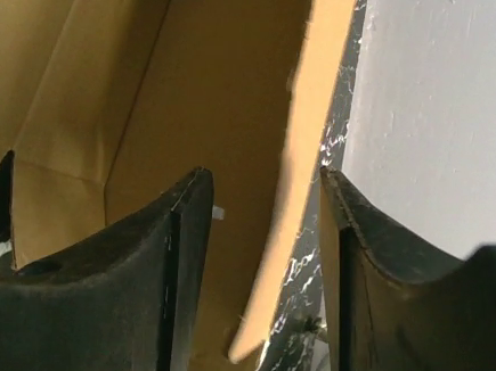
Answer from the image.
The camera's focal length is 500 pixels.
### How far are you from the cardboard at column 61, row 16? Measure from the fingertips. Round it. Spell it out.
Ten centimetres

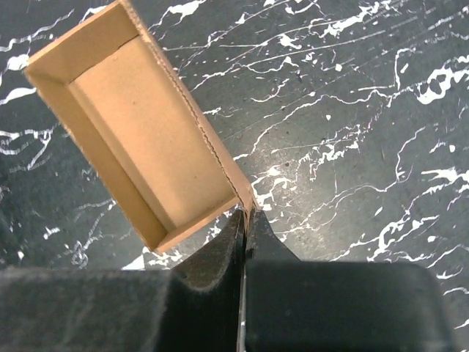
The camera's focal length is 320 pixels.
### How far are you from the cardboard at column 111, row 89? Measure from the fingertips. Round it. Spell it out.
Twenty-two centimetres

